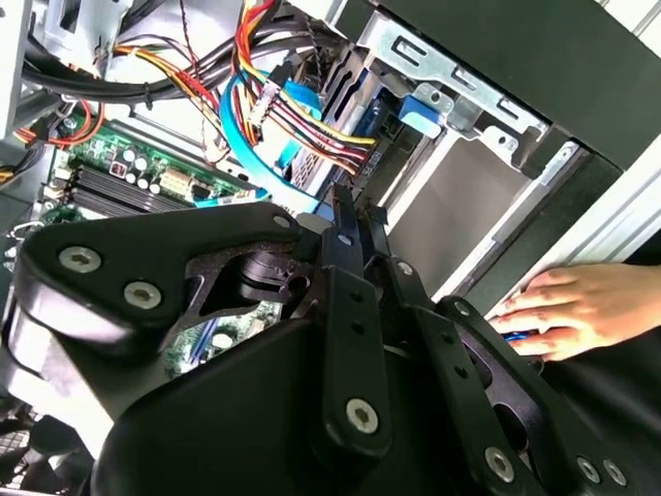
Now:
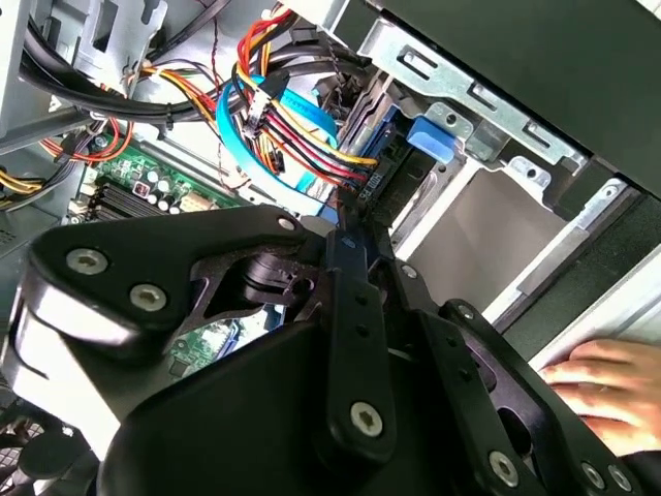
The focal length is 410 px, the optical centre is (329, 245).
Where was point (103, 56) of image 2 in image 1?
[73, 37]
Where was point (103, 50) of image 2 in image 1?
[73, 30]
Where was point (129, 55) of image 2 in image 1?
[100, 35]
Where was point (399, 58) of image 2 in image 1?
[393, 48]
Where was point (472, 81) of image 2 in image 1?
[455, 65]
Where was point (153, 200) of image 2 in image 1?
[131, 179]
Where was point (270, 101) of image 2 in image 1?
[279, 91]
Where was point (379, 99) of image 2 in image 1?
[361, 75]
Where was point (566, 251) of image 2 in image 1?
[532, 204]
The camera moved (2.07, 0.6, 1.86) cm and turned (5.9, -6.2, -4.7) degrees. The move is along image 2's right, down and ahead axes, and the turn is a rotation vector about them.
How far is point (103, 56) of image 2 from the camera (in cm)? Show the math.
Match in image 1: (73, 37)
Lens distortion: small
Corrected for the turn = (73, 37) rotated by (-5.9, 6.2, 4.7) degrees = (155, 81)
Shift in x = 155 - 103 = 52 px
Pixels from centre = 155 - 329 = -174 px
Depth = (focal length · move right - pixels from centre · move ahead) / shift = (410 · 2.07 - (-174) · 1.86) / 52 = (848.7 - (-323.64)) / 52 = 1172.34 / 52 = 22.5 cm
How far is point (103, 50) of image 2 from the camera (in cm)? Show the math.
Match in image 1: (73, 30)
Lens distortion: small
Corrected for the turn = (73, 30) rotated by (-5.9, 6.2, 4.7) degrees = (156, 75)
Shift in x = 156 - 103 = 53 px
Pixels from centre = 156 - 329 = -173 px
Depth = (focal length · move right - pixels from centre · move ahead) / shift = (410 · 2.07 - (-173) · 1.86) / 53 = (848.7 - (-321.78)) / 53 = 1170.48 / 53 = 22.1 cm
